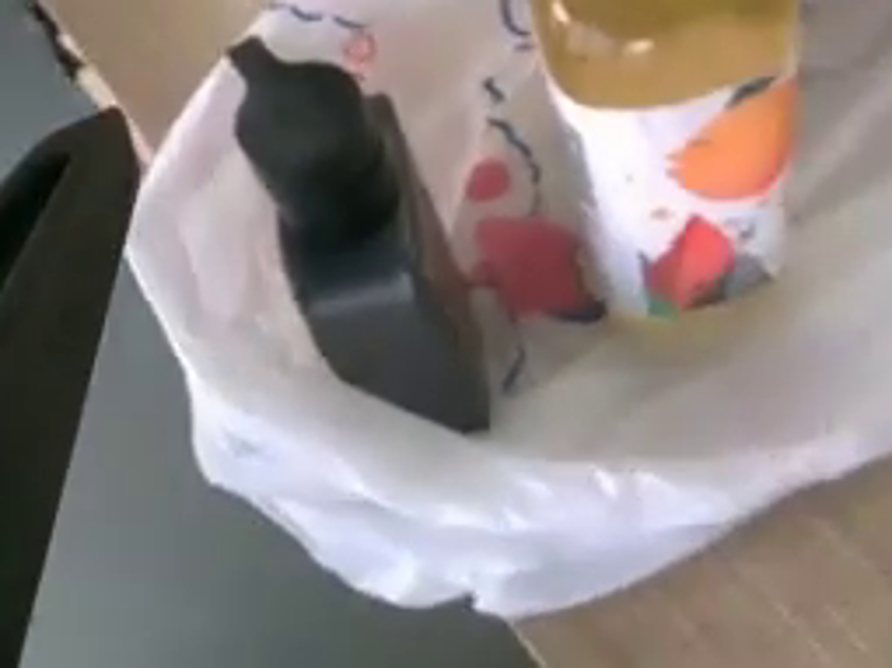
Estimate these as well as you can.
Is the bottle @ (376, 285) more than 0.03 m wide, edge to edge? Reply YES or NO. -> YES
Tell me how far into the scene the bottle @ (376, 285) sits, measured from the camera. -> Approx. 0.282 m
